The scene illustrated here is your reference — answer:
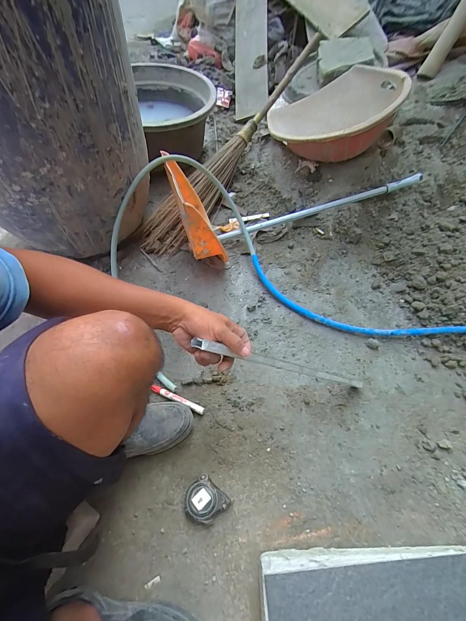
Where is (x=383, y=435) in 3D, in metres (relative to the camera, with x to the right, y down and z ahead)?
(0.352, 0.293, 0.647)

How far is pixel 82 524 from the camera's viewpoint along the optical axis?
1.600 feet

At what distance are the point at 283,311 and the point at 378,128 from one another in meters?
0.661

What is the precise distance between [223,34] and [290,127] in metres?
1.183

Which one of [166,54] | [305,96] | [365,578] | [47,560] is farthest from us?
[166,54]

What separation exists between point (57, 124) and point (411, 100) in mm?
1324

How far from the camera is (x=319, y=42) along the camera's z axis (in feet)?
3.947

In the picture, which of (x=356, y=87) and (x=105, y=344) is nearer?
(x=105, y=344)

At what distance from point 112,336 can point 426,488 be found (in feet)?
2.347

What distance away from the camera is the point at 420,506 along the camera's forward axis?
572 millimetres

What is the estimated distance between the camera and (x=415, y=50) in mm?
1207

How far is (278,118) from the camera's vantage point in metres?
1.081

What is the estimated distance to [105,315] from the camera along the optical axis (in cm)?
27.3

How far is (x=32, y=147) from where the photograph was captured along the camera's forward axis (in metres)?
0.543

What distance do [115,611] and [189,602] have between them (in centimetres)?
12.4

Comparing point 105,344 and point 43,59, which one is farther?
point 43,59

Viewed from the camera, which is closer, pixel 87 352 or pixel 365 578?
pixel 87 352

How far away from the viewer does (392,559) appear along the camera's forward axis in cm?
44.7

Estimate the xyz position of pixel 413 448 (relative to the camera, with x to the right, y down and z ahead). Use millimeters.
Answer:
(413, 316, 633)

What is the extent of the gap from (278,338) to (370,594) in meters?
0.510

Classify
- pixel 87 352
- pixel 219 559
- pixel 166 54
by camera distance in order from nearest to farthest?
pixel 87 352
pixel 219 559
pixel 166 54

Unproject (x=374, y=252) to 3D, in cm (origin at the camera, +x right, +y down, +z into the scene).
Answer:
(49.1, -20.3, 96.0)

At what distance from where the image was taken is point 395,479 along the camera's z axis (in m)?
0.598
